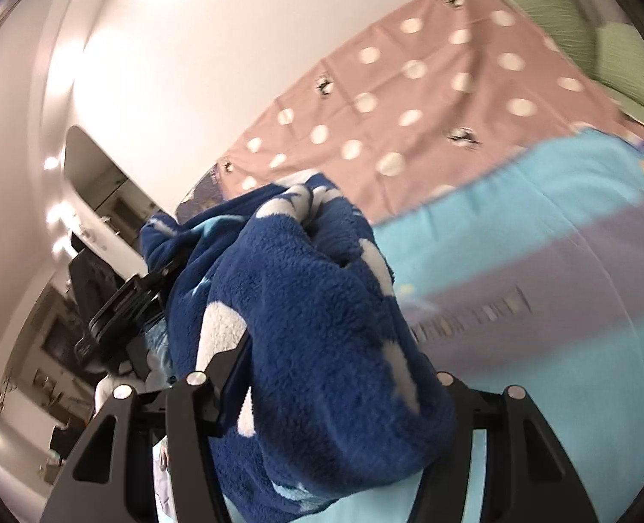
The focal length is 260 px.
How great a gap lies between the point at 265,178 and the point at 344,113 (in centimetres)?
40.7

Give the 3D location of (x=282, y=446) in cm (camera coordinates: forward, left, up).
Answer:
(7.2, 1.3, -6.3)

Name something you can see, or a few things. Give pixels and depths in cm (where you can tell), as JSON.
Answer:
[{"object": "white wall", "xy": [156, 66], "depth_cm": 89.7}, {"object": "turquoise sheet", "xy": [554, 228]}]

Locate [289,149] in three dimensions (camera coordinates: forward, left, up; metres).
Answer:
(0.926, 0.123, 0.425)

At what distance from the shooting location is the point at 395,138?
25.21 inches

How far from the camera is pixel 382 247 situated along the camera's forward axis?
1.823ft

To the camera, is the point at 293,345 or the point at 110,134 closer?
the point at 293,345

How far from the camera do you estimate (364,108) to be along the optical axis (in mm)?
737

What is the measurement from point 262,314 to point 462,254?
1.323ft

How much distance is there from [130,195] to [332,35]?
3886mm

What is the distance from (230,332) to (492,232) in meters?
0.433

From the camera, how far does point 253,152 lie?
1.031 metres

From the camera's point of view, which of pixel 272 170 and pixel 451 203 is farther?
pixel 272 170

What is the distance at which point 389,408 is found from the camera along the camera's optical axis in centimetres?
6.2

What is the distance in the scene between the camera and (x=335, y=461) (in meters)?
0.064

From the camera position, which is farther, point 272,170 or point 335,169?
point 272,170

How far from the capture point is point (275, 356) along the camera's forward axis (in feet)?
0.277

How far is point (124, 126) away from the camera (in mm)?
1212
